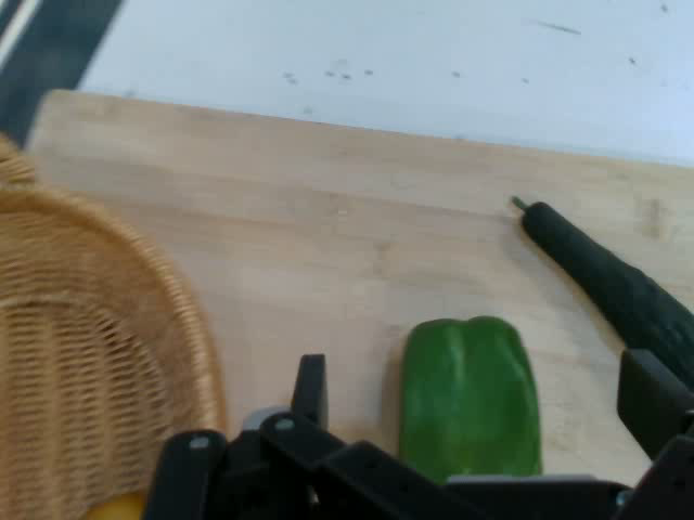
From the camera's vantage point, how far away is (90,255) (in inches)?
13.63

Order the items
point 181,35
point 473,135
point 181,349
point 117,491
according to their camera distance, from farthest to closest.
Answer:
1. point 181,35
2. point 473,135
3. point 117,491
4. point 181,349

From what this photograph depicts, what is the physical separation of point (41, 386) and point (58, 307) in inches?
1.73

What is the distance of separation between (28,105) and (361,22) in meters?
0.22

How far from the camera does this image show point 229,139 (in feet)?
1.31

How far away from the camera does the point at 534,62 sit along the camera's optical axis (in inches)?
15.78

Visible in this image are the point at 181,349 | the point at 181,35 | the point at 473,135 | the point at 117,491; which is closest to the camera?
the point at 181,349

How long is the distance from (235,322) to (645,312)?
209 millimetres

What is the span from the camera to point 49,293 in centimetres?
37.1

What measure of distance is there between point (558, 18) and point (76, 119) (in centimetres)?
30.8

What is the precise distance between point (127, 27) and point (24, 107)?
0.09 meters

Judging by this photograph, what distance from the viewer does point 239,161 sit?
394 mm

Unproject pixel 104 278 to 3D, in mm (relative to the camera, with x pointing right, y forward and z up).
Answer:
(-130, 353, -11)

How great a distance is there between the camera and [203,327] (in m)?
0.29

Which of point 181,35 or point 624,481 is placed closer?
point 624,481

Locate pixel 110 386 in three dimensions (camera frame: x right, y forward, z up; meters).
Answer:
(-0.128, 0.356, -0.069)

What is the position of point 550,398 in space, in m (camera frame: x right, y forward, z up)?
(0.101, 0.328, -0.069)

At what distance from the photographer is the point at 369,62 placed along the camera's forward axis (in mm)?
415

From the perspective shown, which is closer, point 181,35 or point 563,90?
point 563,90

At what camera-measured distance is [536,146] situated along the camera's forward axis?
38.3 centimetres

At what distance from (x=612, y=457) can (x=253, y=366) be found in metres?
0.18

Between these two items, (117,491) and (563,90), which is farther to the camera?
(563,90)

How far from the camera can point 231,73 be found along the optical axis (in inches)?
16.73
